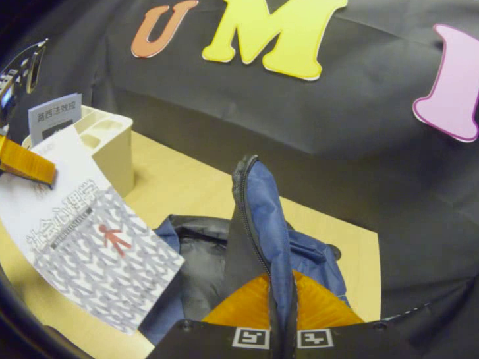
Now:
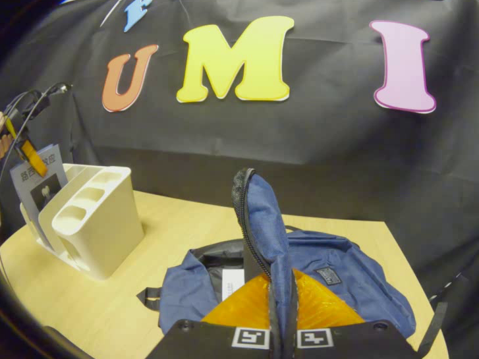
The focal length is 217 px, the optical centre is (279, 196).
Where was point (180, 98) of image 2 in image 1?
[205, 55]
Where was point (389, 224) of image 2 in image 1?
[380, 237]
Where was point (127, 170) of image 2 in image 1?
[129, 122]
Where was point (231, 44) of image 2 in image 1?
[272, 11]
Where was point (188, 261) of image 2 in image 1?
[164, 227]
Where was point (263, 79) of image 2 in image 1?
[296, 53]
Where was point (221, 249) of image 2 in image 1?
[201, 224]
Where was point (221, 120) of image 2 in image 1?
[241, 85]
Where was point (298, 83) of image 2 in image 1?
[333, 67]
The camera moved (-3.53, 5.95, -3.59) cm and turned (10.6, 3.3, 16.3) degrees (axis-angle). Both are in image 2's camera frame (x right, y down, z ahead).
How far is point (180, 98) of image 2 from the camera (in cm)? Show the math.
Match in image 1: (205, 55)
Lens distortion: too large to triangulate
Depth ≈ 54.4 cm
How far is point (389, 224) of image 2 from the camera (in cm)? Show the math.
Match in image 1: (380, 237)
Lens distortion: too large to triangulate
Depth ≈ 60.1 cm
